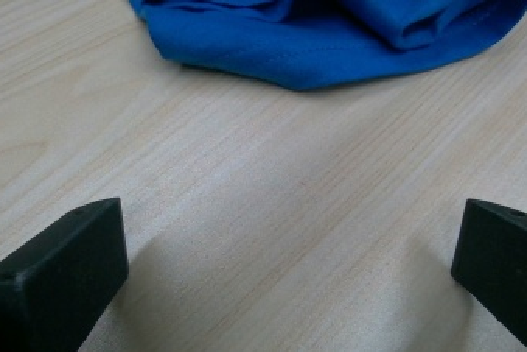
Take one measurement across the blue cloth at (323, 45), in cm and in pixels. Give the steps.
Real span ≈ 13.0 cm
Edges: (156, 45), (492, 45)
Span in pixels = 492 − 156 = 336 px
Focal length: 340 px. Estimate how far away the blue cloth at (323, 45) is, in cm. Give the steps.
Distance from the camera = focal length × real span ÷ span in pixels = 340 × 13.0 ÷ 336 = 13.2 cm
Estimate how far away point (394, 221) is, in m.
0.104
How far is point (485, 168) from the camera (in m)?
0.113
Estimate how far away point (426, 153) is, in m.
0.116
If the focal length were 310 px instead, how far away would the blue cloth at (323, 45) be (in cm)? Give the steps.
Distance from the camera = focal length × real span ÷ span in pixels = 310 × 13.0 ÷ 336 = 12.0 cm
